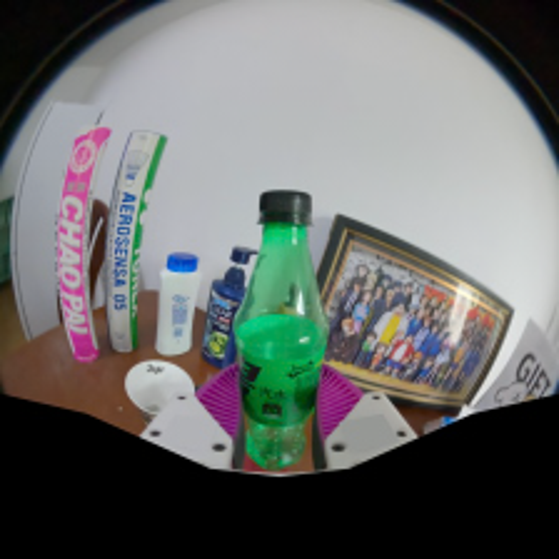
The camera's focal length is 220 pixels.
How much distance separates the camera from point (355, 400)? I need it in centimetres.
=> 9.3
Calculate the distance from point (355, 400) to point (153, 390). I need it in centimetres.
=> 26.8
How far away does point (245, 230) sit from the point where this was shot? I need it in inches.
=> 20.1
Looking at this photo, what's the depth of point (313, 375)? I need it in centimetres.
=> 10.5
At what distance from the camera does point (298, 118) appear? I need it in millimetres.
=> 418
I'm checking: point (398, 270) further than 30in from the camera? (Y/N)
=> N.
